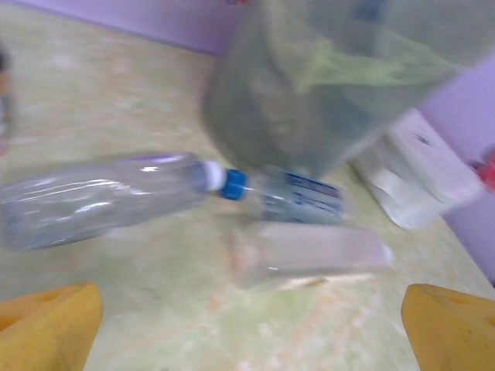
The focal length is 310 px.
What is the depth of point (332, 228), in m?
0.32
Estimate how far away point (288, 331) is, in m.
0.29
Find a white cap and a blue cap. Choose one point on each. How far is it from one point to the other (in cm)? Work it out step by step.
White cap: at (215, 171), depth: about 30.2 cm
Blue cap: at (233, 191), depth: about 30.9 cm
Difference in the image plane: about 2.6 cm
Depth difference = 30.9 - 30.2 = 0.7 cm
Distance = sqrt(difference in the image plane^2 + depth difference^2) = sqrt(2.6^2 + 0.7^2) = 2.7 cm
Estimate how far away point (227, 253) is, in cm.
30.8
